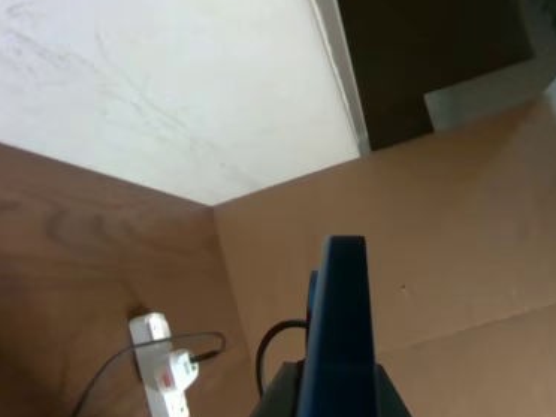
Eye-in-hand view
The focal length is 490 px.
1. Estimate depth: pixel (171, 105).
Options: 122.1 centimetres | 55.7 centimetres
55.7 centimetres
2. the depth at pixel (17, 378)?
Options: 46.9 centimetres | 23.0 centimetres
46.9 centimetres
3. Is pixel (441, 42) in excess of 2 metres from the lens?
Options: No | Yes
No
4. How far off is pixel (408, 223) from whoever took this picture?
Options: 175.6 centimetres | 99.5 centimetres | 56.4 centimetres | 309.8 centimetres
99.5 centimetres
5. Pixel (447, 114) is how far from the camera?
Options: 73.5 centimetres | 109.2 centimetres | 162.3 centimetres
109.2 centimetres
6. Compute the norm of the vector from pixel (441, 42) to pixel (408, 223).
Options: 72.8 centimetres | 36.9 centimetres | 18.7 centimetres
36.9 centimetres
